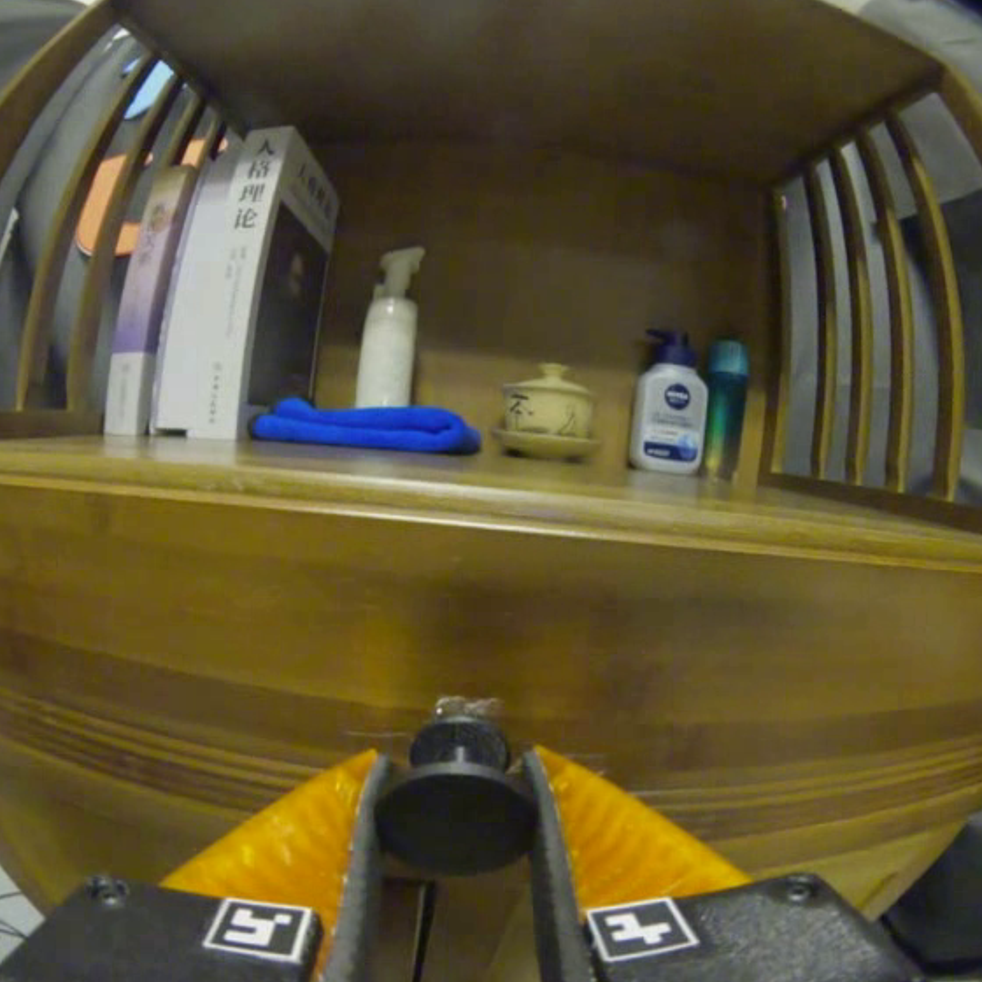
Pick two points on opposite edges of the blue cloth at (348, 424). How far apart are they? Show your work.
True span ≈ 14.3 cm
Edge pixels: (257, 419), (478, 433)
Span in the image = √((478 - 257)² + (433 - 419)²) = 221 px
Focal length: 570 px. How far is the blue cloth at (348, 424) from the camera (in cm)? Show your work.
Depth = focal length × true span / span in the image = 570 × 14.3 / 221 = 36.9 cm
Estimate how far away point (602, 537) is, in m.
0.141
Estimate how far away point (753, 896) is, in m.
0.060
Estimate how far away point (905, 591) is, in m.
0.139
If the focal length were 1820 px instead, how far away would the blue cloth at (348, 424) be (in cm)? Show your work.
Depth = focal length × true span / span in the image = 1820 × 14.3 / 221 = 117.8 cm
